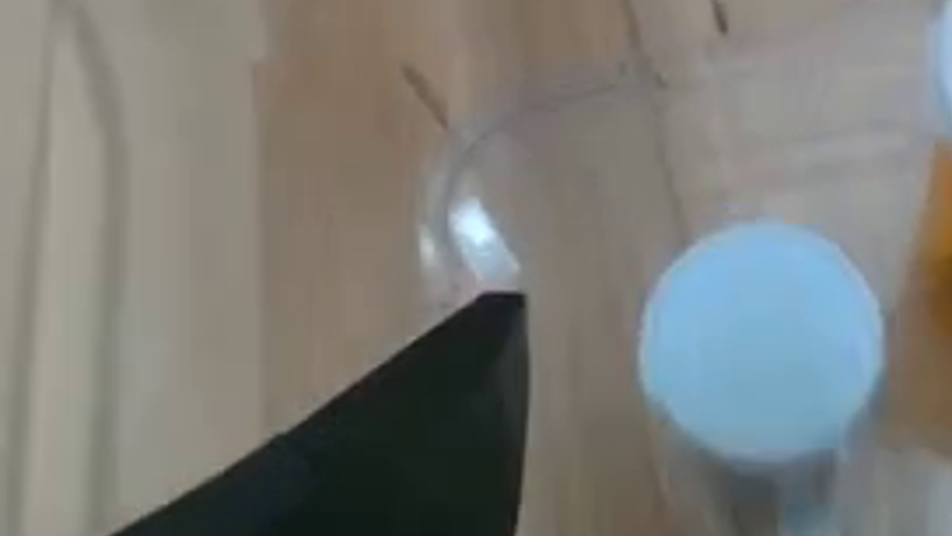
Input: For a two-finger grasp, how wide is the round white cap @ 761,331 in inches? Answer in JSON.
Output: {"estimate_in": 1}
